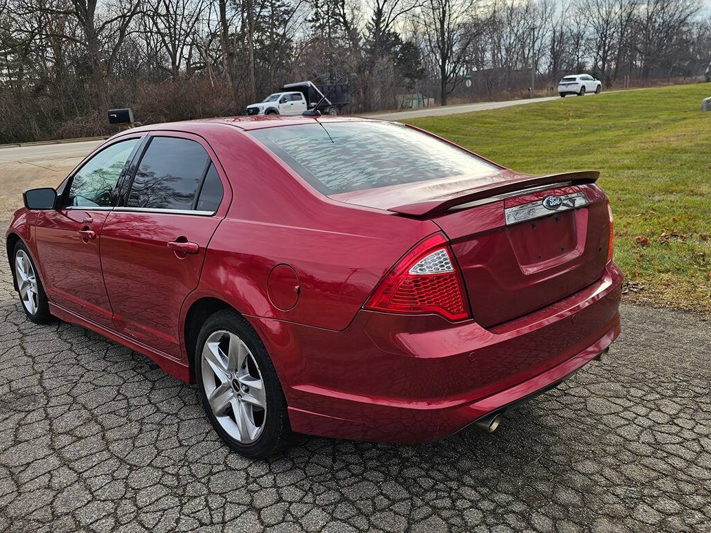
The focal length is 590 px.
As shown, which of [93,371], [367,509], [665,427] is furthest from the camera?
[93,371]

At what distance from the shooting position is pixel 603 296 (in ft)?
9.42

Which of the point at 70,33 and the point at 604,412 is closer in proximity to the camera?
the point at 604,412

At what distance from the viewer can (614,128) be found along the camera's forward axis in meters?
22.0

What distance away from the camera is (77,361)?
165 inches

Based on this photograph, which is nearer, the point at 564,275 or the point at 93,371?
the point at 564,275

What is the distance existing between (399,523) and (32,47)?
39.9m

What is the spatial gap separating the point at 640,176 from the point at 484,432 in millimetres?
9647

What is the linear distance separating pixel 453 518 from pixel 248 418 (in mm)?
1069

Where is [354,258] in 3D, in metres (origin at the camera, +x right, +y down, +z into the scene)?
(-0.01, -0.03, 2.31)

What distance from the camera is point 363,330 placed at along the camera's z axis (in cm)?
226

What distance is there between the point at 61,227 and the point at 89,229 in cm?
51

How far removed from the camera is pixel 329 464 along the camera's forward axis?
2865mm

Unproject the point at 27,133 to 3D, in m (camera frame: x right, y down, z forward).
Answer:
(-18.56, -7.54, 33.20)

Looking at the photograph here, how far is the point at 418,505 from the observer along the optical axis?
2526mm

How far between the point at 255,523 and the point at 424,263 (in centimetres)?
131

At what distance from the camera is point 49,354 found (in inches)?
171

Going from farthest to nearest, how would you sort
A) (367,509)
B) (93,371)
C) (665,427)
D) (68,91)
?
(68,91)
(93,371)
(665,427)
(367,509)

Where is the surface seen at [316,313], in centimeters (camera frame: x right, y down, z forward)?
(-16, 19, 238)

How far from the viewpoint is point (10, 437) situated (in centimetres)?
320

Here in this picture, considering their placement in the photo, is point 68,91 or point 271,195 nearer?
point 271,195

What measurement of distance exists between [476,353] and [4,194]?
43.4 ft

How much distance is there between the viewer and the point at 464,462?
282 cm
